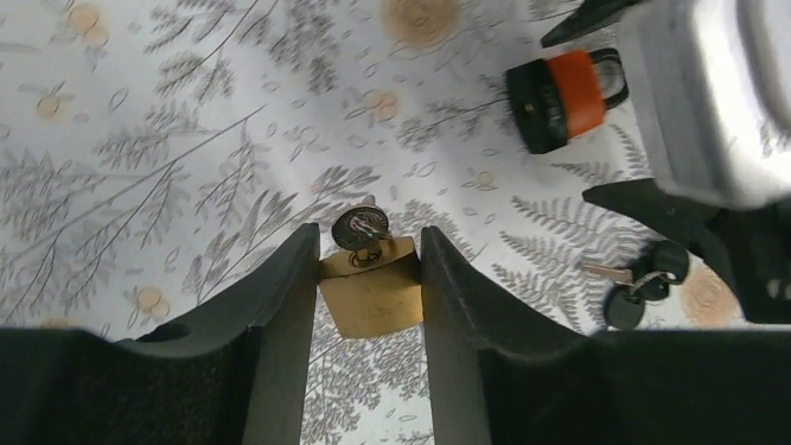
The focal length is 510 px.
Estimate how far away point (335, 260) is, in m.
0.15
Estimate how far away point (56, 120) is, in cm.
22.7
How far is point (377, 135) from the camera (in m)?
0.26
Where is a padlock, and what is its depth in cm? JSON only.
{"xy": [370, 277], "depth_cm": 14.2}
